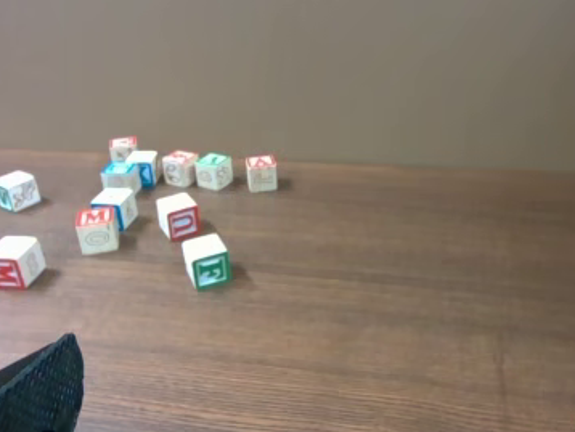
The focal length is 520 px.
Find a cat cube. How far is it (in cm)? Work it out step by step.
Pixel: (15, 260)
Edges: (14, 236), (14, 288)
Span in the image = 288 - 236 = 52 px
Real span ~ 4.1 cm
Distance = focal length * real span / span in the image = 520 * 4.1 / 52 = 41.0 cm
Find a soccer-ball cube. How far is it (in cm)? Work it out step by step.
Pixel: (93, 220)
Edges: (94, 209), (100, 252)
Span in the image = sqrt((100 - 94)**2 + (252 - 209)**2) = 43 px
Real span ~ 3.8 cm
Distance = focal length * real span / span in the image = 520 * 3.8 / 43 = 46.0 cm
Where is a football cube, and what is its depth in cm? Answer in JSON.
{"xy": [15, 188], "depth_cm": 52.2}
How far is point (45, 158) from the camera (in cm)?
65.7
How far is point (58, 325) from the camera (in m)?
0.377
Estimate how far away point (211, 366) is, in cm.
34.2
